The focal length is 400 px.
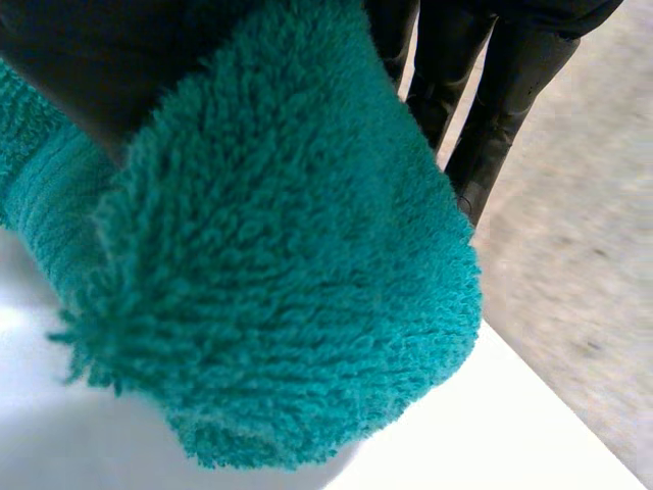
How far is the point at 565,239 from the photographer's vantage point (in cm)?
52.5

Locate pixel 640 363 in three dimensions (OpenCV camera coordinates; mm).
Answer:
(378, 146, 474)

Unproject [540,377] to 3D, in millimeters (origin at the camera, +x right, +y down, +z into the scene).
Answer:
(287, 179, 527)

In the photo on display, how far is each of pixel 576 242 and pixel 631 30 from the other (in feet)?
0.902

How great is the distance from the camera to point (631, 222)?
0.489m

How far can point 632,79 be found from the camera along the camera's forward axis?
1.638 feet

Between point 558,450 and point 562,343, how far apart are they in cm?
20.0

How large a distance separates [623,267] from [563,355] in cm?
13.2

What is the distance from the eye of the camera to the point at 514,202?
1.846 ft

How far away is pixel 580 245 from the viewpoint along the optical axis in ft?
1.694

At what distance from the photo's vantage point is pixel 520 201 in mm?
558

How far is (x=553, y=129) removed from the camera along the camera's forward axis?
543 millimetres

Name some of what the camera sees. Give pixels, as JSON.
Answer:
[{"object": "fluffy green towel", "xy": [277, 246]}]

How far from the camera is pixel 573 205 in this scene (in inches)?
20.60

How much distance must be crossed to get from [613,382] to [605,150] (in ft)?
0.948
